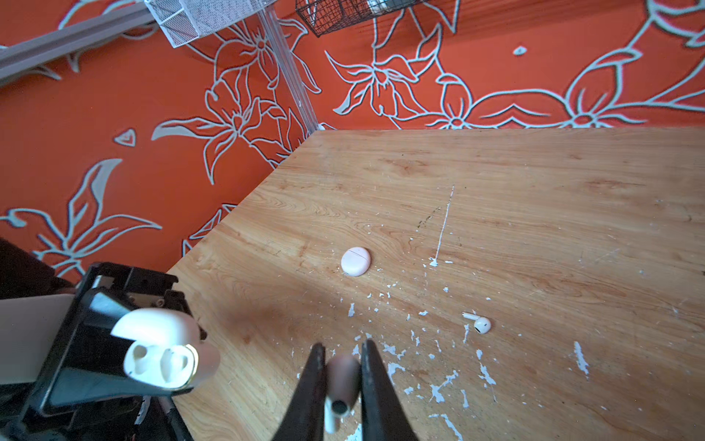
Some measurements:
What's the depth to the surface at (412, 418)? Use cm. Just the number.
25.9

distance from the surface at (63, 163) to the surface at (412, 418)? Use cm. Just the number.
71.9

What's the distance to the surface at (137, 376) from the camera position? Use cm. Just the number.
15.1

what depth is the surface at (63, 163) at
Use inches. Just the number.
18.9

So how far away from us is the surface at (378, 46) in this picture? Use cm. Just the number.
62.0

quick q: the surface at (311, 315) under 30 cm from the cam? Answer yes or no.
no

